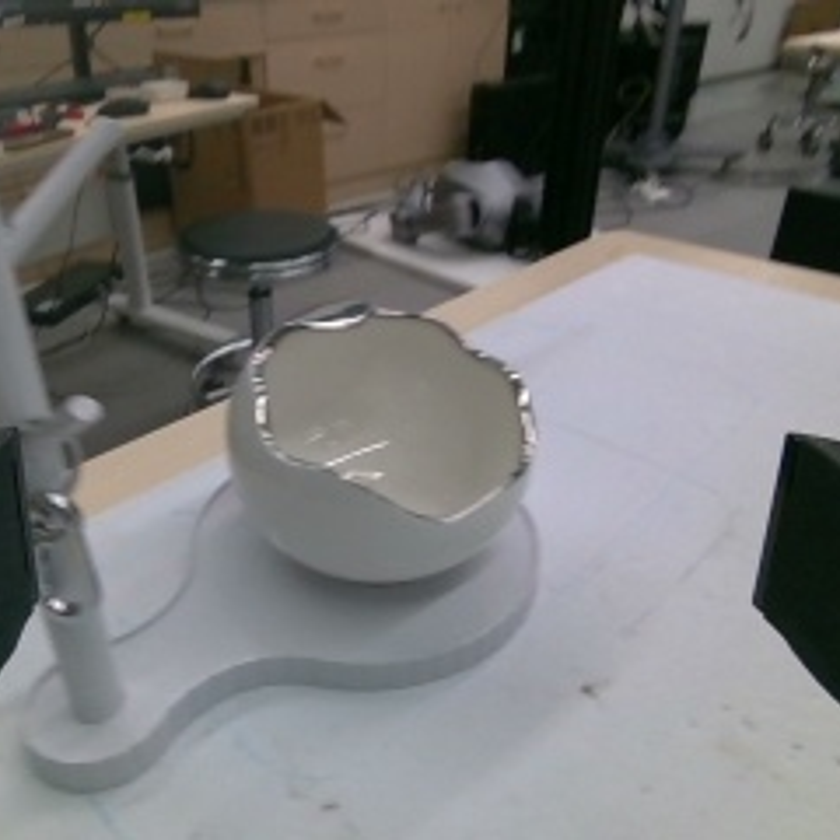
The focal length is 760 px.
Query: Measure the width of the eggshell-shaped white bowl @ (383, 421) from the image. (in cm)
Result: 13.1 centimetres
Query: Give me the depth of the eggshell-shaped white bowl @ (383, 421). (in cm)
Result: 38.8 centimetres
